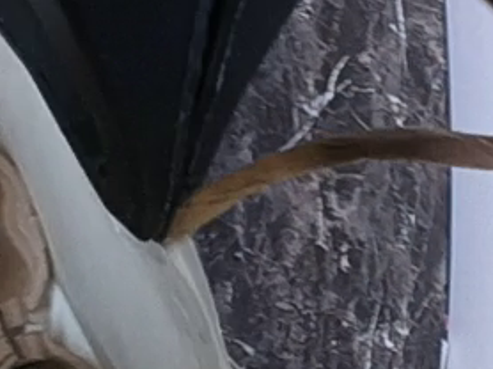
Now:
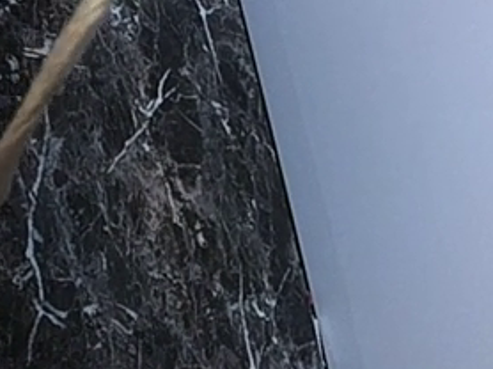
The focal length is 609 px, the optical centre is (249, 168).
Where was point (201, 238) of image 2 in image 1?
[345, 262]
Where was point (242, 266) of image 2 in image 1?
[382, 292]
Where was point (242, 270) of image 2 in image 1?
[381, 296]
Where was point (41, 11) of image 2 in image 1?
out of view
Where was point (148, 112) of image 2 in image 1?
[313, 111]
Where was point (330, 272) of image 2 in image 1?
[474, 299]
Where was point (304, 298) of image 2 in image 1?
[439, 325]
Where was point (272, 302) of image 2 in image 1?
[404, 331]
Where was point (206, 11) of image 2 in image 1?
out of view
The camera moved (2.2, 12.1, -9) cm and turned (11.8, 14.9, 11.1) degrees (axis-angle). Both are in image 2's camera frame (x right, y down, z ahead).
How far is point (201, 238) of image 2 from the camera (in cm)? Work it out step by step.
Match in image 1: (345, 262)
Lens distortion: small
With the camera's turn undone = (345, 262) rotated by (-11.8, -14.9, -11.1) degrees = (217, 389)
Disparity in y = 389 − 238 = 151 px
Pixels from centre = 389 − 168 = 221 px
Depth = (focal length × move down − pixels from centre × move ahead) / disparity = (609 × 12.1 − 221 × (-9)) / 151 = (7368.9 − (-1989)) / 151 = 9357.9 / 151 = 62.0 cm
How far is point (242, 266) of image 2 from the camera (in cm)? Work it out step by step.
Match in image 1: (382, 292)
Lens distortion: small
With the camera's turn undone = (382, 292) rotated by (-11.8, -14.9, -11.1) degrees = (260, 410)
Disparity in y = 410 − 266 = 144 px
Pixels from centre = 410 − 168 = 242 px
Depth = (focal length × move down − pixels from centre × move ahead) / disparity = (609 × 12.1 − 242 × (-9)) / 144 = (7368.9 − (-2178)) / 144 = 9546.9 / 144 = 66.3 cm
